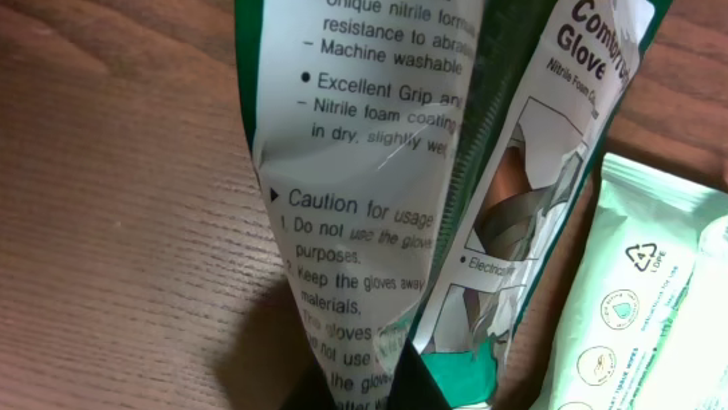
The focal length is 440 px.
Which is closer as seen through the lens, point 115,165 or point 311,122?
point 311,122

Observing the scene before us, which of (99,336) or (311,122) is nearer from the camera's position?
(311,122)

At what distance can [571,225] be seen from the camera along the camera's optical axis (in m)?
0.150

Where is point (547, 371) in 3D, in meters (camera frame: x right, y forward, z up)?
(0.063, 0.149, -0.057)

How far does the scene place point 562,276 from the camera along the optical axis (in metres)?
0.155

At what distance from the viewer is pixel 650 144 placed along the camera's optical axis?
0.477ft

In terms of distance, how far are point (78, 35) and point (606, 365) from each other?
204mm

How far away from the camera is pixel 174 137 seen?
0.150m

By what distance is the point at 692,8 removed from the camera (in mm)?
136

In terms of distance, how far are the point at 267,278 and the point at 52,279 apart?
0.271 feet

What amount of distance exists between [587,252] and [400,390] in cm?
9.9

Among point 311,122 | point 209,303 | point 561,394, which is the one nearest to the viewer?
point 311,122

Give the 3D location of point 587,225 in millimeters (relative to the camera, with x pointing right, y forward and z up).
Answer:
(77, 150, -7)

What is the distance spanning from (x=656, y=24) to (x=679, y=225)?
6.3 centimetres

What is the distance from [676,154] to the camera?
0.479ft

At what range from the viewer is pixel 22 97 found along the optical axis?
0.149 m

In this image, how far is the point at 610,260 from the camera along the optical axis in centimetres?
13.5

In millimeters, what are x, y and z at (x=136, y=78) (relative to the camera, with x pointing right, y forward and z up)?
(-78, 146, 43)

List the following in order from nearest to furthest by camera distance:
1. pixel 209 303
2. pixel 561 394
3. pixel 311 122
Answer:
pixel 311 122 → pixel 561 394 → pixel 209 303

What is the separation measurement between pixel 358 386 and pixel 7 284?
0.165 m

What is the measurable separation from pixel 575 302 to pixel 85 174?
174 mm

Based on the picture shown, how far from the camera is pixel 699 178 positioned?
147 mm
